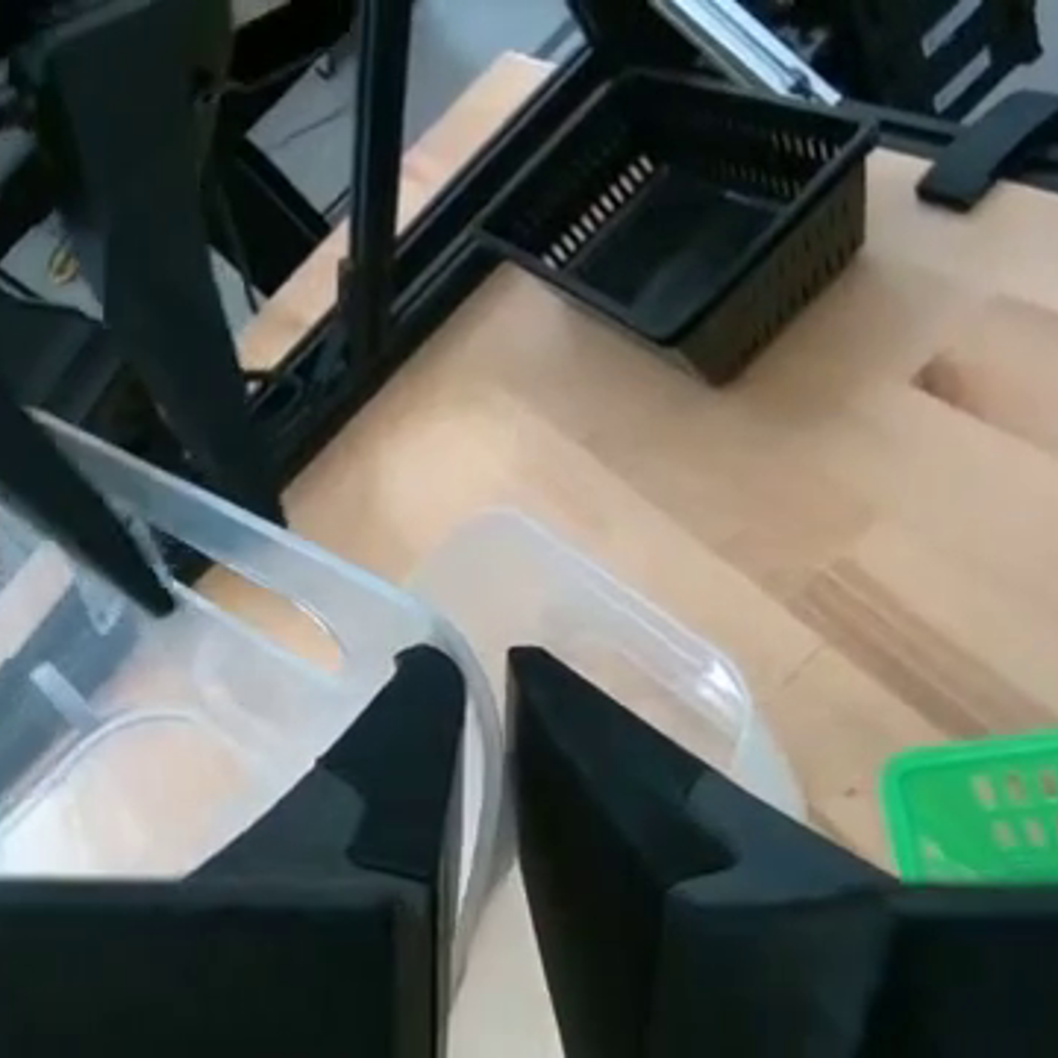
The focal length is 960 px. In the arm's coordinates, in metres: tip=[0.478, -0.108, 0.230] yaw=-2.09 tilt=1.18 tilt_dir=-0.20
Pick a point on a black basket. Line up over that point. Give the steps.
Black basket: at (683, 207)
Spot straight below the gripper: below the image
Error right in the image ≈ 0.015 m
Error up in the image ≈ 0.383 m
Image right, in the arm's axes = (cos(yaw), sin(yaw)) = (cos(-2.09), sin(-2.09)) = (-0.496, -0.868)
Image up, in the arm's axes = (-sin(yaw), cos(yaw)) = (0.868, -0.496)
Move = error right * image right + error up * image up = 0.015 * (-0.496, -0.868) + 0.383 * (0.868, -0.496) = (0.325, -0.203) m
Goal = tip + move = (0.478, -0.108) + (0.325, -0.203) = (0.803, -0.311) m
Distance to move = sqrt(0.325^2 + (-0.203)^2) = 0.383 m
Lined up to begin with (within 0.02 m)? 0.383 >= 0.02, so no
